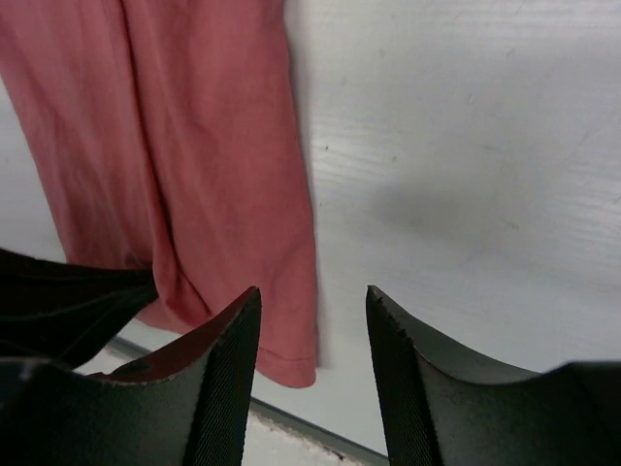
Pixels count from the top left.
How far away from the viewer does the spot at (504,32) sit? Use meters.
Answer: 0.138
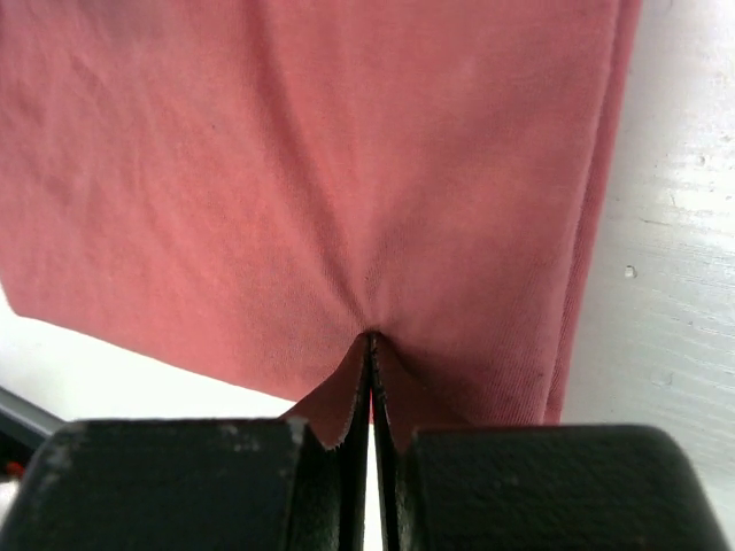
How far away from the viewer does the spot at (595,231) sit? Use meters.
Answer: 0.101
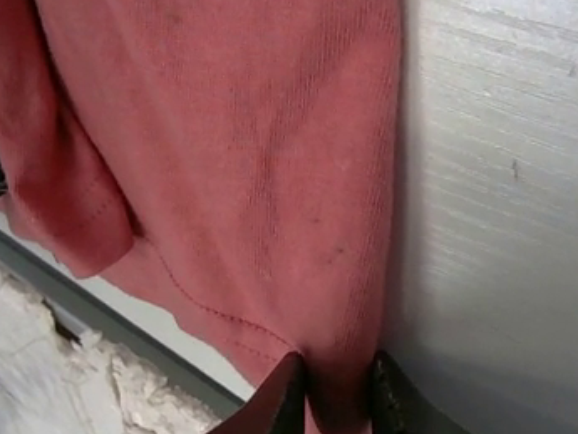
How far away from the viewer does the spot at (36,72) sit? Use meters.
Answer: 0.166
